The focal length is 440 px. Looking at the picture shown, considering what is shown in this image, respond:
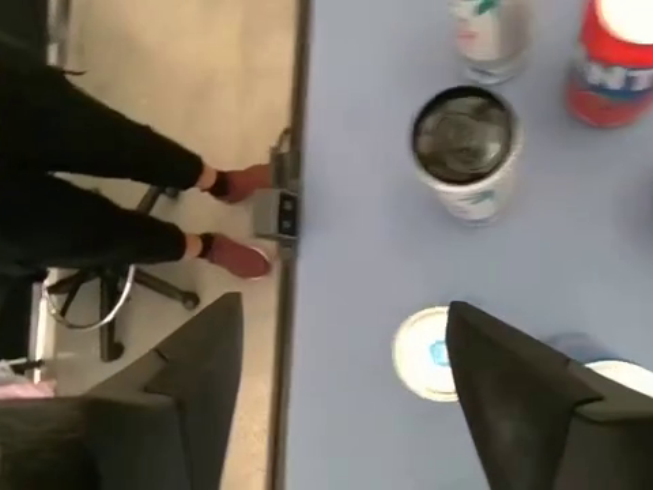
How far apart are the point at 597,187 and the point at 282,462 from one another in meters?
0.365

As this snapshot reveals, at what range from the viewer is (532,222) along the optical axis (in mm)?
361

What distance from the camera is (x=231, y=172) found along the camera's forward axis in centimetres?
143.0

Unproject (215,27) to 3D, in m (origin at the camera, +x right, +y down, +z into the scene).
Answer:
(-0.408, -0.795, 1.600)

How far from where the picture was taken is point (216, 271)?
4.858 feet

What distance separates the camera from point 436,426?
372 mm

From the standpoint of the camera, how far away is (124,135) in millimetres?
966

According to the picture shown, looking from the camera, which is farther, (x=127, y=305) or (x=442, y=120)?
(x=127, y=305)

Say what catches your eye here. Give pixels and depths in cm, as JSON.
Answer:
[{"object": "open dark-topped can", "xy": [465, 143], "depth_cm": 23.6}]

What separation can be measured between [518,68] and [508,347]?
35.2 centimetres

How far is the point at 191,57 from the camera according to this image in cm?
163.1

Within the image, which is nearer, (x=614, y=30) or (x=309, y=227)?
(x=614, y=30)

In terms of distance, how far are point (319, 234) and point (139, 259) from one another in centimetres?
84.0

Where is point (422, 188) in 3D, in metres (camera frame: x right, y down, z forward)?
(0.085, -0.050, 0.397)

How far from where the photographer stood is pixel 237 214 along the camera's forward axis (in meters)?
1.474

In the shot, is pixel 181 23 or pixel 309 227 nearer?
pixel 309 227

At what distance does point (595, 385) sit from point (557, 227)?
1.052 feet

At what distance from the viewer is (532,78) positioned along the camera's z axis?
1.220 feet
